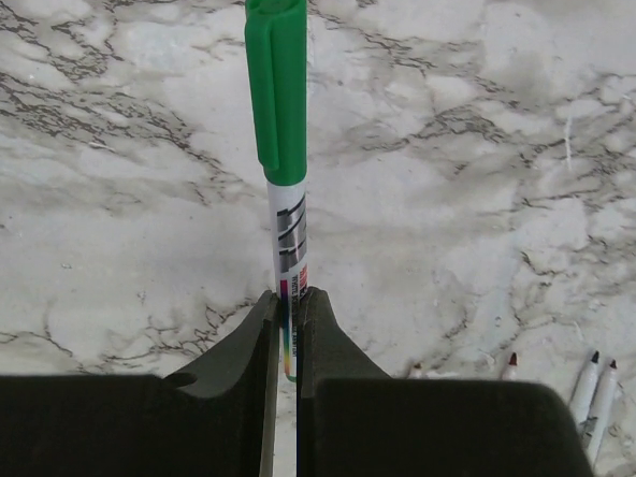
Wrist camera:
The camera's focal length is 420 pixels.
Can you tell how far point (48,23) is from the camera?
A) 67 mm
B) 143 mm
B)
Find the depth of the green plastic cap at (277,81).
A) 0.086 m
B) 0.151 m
A)
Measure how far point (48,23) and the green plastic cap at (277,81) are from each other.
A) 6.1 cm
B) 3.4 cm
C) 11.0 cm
C)
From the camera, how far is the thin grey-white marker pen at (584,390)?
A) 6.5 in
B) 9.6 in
B)
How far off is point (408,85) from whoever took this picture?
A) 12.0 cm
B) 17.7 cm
B)
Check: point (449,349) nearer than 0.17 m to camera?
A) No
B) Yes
A)
